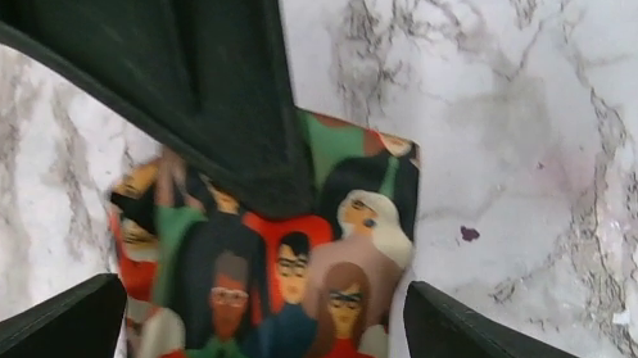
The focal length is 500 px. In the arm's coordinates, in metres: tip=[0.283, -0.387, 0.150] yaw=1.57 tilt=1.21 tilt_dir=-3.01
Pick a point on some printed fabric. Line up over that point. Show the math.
Printed fabric: at (258, 316)
Spot straight below the gripper: (252, 295)
Error right in the picture ≈ 0.014 m
Error up in the picture ≈ -0.012 m
Picture right, in the arm's axes = (cos(yaw), sin(yaw)) = (cos(1.57), sin(1.57)) = (0.001, 1.000)
Picture up, in the arm's axes = (-sin(yaw), cos(yaw)) = (-1.000, 0.001)
Move = error right × picture right + error up × picture up = 0.014 × (0.001, 1.000) + (-0.012) × (-1.000, 0.001) = (0.012, 0.014) m
Goal = tip + move = (0.283, -0.387) + (0.012, 0.014) = (0.295, -0.373) m
Distance to move = √(0.012² + 0.014²) = 0.018 m
Lined up before moving (within 0.02 m)? 0.018 < 0.02, so yes
